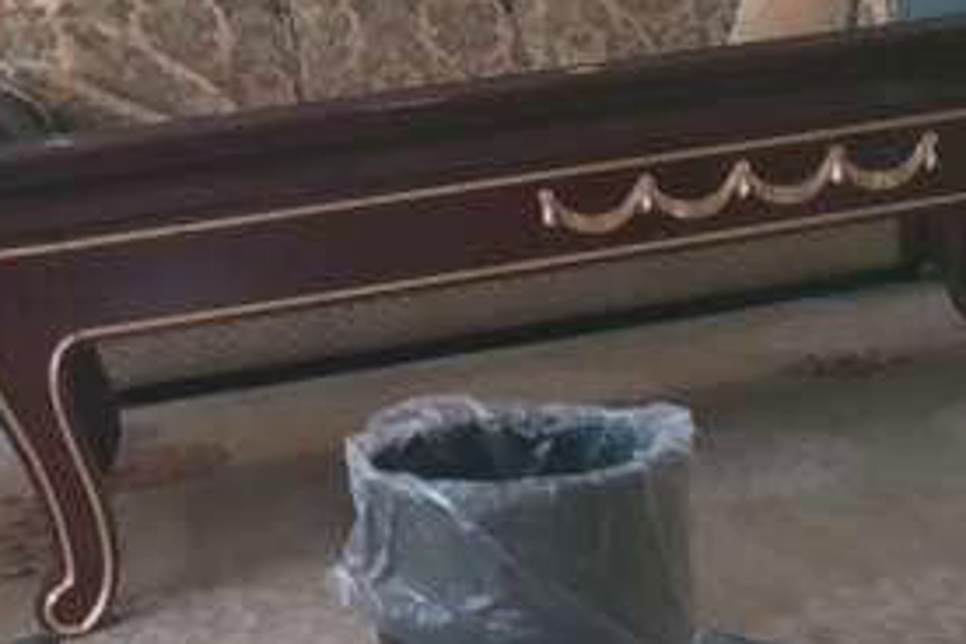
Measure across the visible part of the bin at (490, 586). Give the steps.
Physical size ~ 22.8 cm
Opposite edges: (337, 586), (694, 586)
Apparent size = 694 - 337 = 357 px
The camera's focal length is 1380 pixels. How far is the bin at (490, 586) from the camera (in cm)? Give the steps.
Distance = focal length * physical size / apparent size = 1380 * 22.8 / 357 = 88.1 cm
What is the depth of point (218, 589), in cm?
153.0
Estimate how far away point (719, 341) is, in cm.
249.4
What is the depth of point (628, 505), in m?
0.835
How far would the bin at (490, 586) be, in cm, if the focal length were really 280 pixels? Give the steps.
Distance = focal length * physical size / apparent size = 280 * 22.8 / 357 = 17.9 cm
